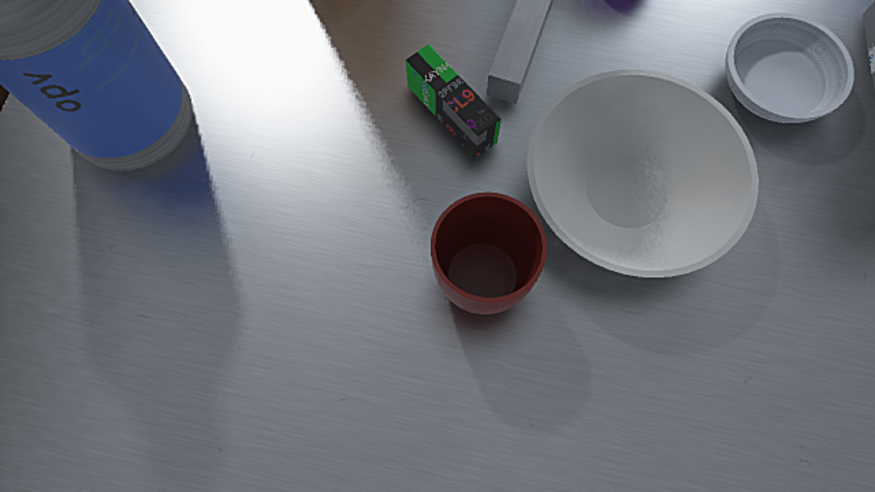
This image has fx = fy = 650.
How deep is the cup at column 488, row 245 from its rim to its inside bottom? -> 4.5 cm
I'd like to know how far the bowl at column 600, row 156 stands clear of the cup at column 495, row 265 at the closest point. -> 0.9 cm
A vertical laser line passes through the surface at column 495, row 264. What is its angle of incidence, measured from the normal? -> 0 deg
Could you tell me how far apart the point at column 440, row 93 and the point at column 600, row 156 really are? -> 9.3 cm
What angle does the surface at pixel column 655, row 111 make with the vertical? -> 49 deg
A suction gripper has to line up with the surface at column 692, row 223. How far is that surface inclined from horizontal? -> 39 deg
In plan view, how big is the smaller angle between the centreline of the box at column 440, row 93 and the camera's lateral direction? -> 51 deg
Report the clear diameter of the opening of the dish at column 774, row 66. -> 6.1 cm
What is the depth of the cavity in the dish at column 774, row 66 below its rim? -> 1.5 cm
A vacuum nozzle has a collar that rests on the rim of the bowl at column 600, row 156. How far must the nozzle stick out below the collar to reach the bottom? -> 2.7 cm
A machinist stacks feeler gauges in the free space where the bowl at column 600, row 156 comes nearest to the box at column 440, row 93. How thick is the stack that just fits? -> 1.8 cm
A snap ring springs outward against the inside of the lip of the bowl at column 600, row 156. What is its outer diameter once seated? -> 10.6 cm
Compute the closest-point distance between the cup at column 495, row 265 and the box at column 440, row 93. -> 4.1 cm
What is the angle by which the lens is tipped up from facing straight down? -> 19 deg
